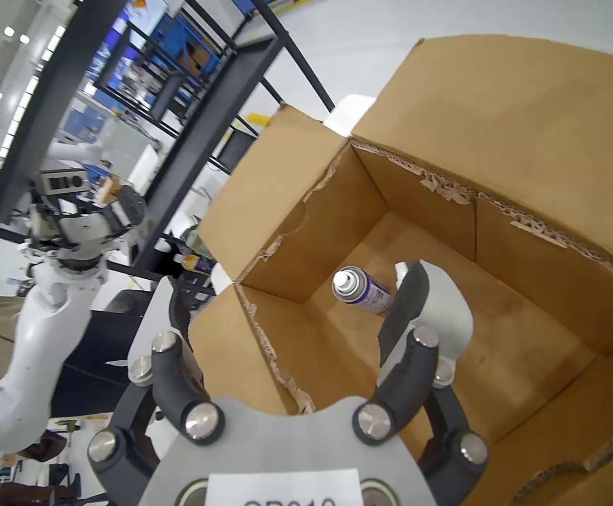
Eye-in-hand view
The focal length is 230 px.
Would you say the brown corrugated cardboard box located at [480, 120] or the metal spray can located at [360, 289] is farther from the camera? The metal spray can.
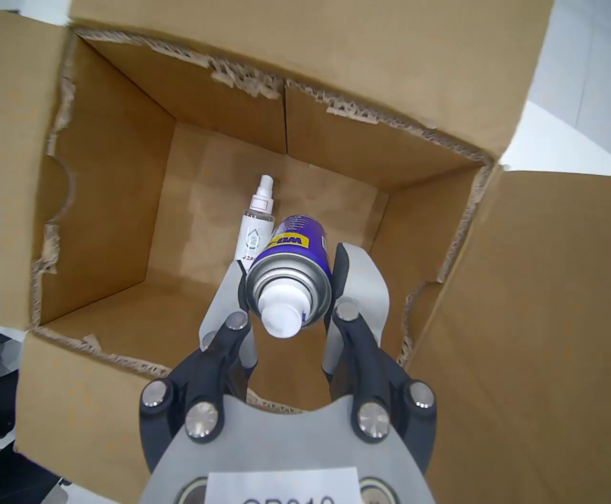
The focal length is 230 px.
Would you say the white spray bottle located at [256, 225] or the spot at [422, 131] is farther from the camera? The white spray bottle located at [256, 225].
